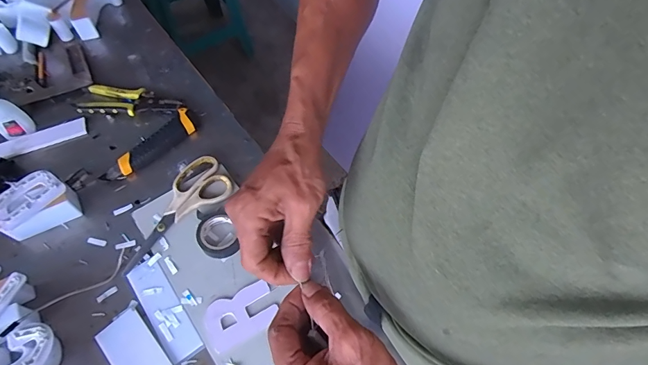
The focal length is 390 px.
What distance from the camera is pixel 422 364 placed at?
0.372 m

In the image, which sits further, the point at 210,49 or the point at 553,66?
the point at 210,49

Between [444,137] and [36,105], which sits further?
[36,105]

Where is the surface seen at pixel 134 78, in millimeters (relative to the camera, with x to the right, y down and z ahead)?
(-315, -172, 650)

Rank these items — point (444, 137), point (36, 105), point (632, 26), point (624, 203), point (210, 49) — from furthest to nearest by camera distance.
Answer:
point (210, 49) → point (36, 105) → point (444, 137) → point (624, 203) → point (632, 26)

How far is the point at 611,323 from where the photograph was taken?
225mm

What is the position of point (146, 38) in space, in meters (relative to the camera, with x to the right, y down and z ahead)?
(-0.324, -0.263, 0.715)

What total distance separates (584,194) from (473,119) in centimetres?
6.7

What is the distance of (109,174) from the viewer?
21.96 inches

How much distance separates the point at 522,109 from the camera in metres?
0.207

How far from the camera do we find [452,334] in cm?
27.7

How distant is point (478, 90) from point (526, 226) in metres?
0.092

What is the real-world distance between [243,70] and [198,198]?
1220 millimetres

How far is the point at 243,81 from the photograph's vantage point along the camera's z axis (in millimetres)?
1631

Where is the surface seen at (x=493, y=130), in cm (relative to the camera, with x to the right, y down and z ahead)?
(9.7, -3.0, 22.4)

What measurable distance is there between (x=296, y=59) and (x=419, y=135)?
144mm

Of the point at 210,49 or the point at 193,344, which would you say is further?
the point at 210,49

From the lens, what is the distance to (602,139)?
6.80 inches

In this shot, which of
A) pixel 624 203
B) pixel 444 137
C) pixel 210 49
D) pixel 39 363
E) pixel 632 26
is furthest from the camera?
pixel 210 49

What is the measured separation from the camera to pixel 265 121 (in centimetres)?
152.8

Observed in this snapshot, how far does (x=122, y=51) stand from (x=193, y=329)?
0.511 meters

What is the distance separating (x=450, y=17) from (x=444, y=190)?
0.347ft

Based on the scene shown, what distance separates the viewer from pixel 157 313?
1.537 feet
